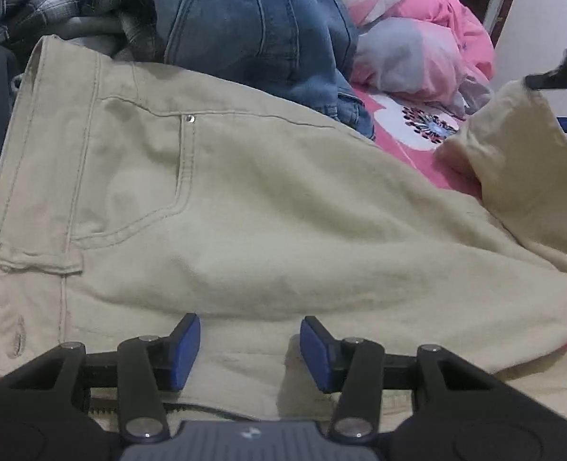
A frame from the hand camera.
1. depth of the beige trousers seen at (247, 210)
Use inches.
8.0 in from the camera.
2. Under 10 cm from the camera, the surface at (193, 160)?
No
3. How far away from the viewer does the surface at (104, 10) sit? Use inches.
Maybe 8.4 in.
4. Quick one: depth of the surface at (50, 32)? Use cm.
It's roughly 20.3 cm from the lens.
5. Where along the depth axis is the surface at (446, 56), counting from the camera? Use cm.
Approximately 52.3 cm.
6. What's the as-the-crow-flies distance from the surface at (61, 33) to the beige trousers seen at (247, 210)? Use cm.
roughly 21.3 cm
